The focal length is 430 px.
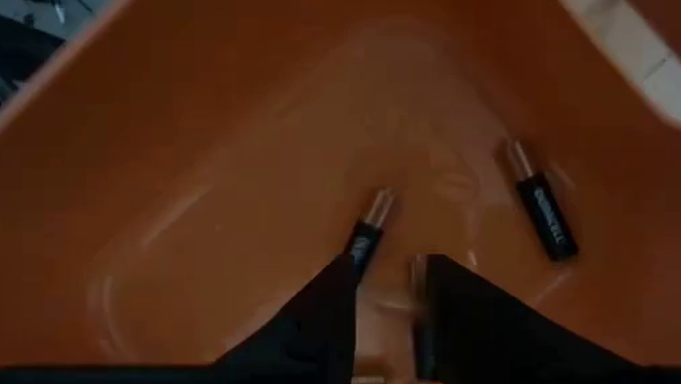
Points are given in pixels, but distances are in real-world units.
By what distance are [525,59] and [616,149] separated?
4.0cm

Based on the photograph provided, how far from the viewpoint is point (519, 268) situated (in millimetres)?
151

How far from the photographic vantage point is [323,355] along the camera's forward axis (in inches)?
2.34

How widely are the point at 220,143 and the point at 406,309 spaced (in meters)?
0.090

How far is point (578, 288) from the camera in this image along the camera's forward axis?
0.487 ft

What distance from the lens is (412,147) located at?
0.153 meters

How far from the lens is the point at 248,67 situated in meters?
0.140

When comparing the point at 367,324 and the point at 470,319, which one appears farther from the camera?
the point at 367,324

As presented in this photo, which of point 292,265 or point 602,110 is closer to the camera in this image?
point 602,110

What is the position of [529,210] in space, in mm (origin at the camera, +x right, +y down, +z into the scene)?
(65, 6, 147)

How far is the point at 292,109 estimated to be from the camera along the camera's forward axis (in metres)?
0.156

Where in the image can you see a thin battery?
(423, 319)

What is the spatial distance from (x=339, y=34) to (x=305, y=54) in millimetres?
14

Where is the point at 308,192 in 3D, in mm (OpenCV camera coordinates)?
(-12, 0, 158)

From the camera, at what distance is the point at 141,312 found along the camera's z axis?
6.56 inches

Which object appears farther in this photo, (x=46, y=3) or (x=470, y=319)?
(x=46, y=3)

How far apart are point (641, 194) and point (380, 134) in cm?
8.7

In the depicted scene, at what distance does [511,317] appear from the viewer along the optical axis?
2.76 inches
